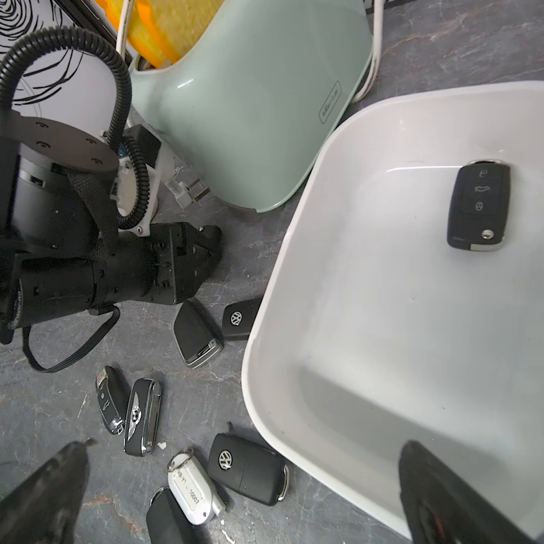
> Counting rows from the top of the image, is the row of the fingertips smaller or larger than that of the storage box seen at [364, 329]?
Larger.
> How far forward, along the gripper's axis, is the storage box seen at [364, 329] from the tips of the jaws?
13.9 cm.
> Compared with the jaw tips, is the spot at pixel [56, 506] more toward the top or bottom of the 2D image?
Bottom.
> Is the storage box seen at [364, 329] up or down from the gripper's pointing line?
Down.
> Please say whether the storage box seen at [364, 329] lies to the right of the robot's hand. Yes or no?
Yes.
